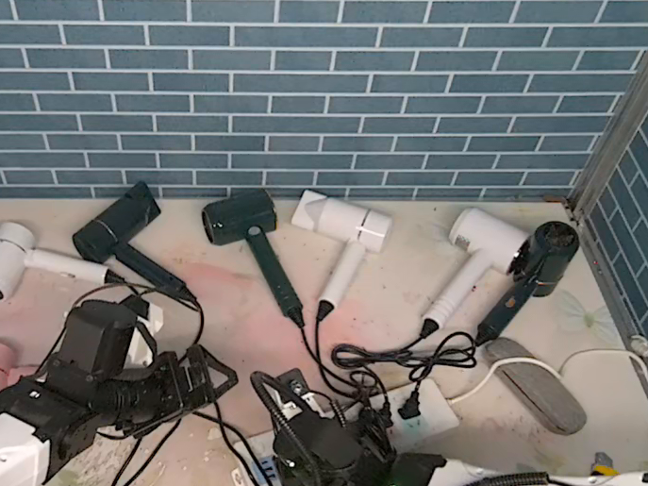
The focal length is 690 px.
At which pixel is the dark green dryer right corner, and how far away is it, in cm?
(538, 265), 106.8 cm
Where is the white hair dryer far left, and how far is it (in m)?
(7, 254), 1.093 m
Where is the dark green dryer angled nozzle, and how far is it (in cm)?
(108, 236), 111.4 cm
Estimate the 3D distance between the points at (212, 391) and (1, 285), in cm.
48.0
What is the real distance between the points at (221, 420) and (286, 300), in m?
0.220
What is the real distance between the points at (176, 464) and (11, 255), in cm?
42.4
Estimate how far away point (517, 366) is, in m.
0.982
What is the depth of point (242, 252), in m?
1.161
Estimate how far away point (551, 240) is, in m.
1.045
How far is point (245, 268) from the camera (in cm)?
114.2
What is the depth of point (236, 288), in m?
1.113
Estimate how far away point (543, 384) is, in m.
0.978
